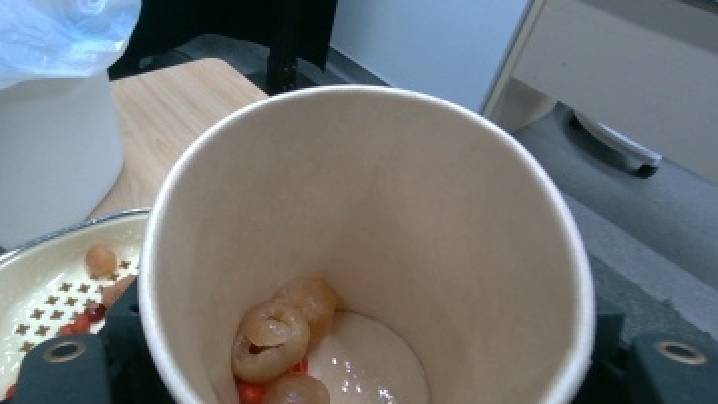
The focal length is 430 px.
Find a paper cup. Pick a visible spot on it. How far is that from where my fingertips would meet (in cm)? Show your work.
Where the fingertips would meet: at (339, 259), depth ~ 11.2 cm
Paper cup: at (357, 186), depth ~ 11.4 cm
Forward = object depth - fingertip depth = 11.4 - 11.2 = 0.2 cm
Right of the fingertips ~ 0.5 cm
Down from the fingertips ~ -1.9 cm
Total distance = sqrt(forward**2 + right**2 + down**2) = sqrt(0.2**2 + 0.5**2 + (-1.9)**2) = 2.0 cm
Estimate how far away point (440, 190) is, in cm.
9.7
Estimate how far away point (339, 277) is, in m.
0.153
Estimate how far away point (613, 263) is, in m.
1.307
